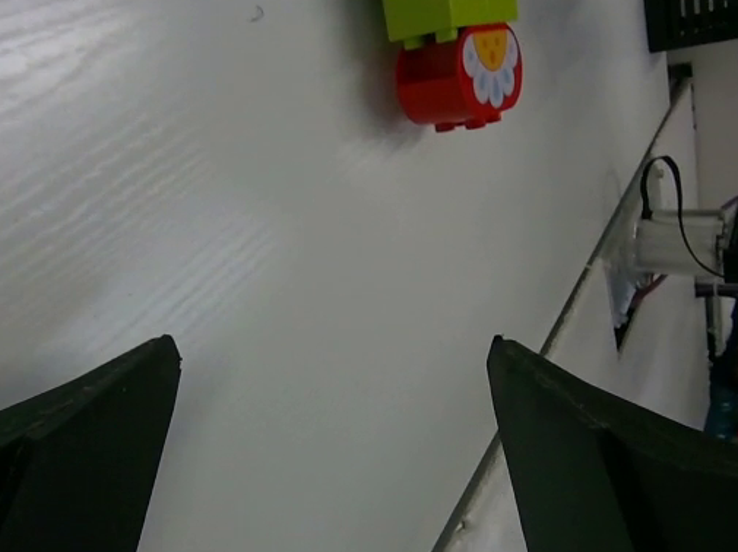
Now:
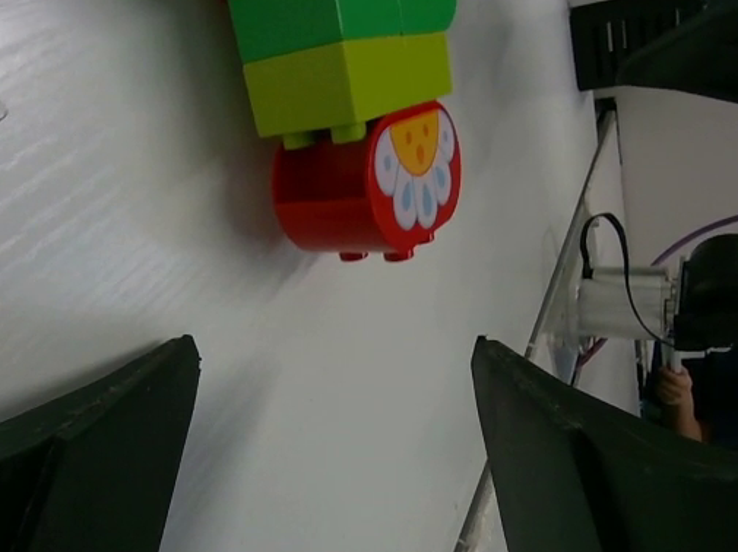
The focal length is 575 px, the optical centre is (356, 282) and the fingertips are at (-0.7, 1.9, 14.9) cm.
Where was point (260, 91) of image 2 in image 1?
[392, 11]
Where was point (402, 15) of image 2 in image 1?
out of view
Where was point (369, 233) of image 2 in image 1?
[457, 101]
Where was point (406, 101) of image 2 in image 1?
[485, 19]
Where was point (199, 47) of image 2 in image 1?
out of view
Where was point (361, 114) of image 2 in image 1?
[455, 22]
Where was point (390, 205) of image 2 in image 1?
[471, 83]
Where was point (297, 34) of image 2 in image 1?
out of view
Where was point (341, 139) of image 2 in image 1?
[441, 39]
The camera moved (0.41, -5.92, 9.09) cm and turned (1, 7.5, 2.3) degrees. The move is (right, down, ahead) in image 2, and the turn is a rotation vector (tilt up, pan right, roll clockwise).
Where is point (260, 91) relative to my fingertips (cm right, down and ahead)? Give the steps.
Match in image 1: (392, 11)
Lens distortion: small
Without the rotation = (392, 11) rotated by (-1, -7.5, -2.3) degrees = (306, 23)
Parallax in y = 23 − 91 = -68 px
Pixels from centre = 23 − 282 = -259 px
Depth = (focal length × move down − pixels from centre × move ahead) ÷ parallax = (575 × (-5.92) − (-259) × 9.09) ÷ (-68) = (-3404 − (-2354.31)) ÷ (-68) = -1049.69 ÷ (-68) = 15.4 cm
Right of the camera = (x − centre x) × depth ÷ focal length = (260 − 356) × 15.4 ÷ 575 = -2.6 cm
Down from the camera = (y − centre y) × depth ÷ focal length = (91 − 282) × 15.4 ÷ 575 = -5.1 cm
Offset = (right, down, depth) − fingertips = (-2.6, -5.1, 15.4) − (-0.7, 1.9, 14.9) = (-1.9, -7.0, 0.5) cm
Would the fingertips close on that exact spot? no
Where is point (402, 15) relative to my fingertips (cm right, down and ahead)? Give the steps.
Match in image 1: out of view, so can't triangulate
Depth by eye ≈ 15.6 cm
Right of the camera = (x − centre x) × depth ÷ focal length = (402 − 356) × 15.6 ÷ 575 = 1.2 cm
Down from the camera = (y − centre y) × depth ÷ focal length = (15 − 282) × 15.6 ÷ 575 = -7.2 cm
Offset = (right, down, depth) − fingertips = (1.2, -7.2, 15.6) − (-0.7, 1.9, 14.9) = (1.9, -9.1, 0.7) cm
Would the fingertips close on that exact spot? no
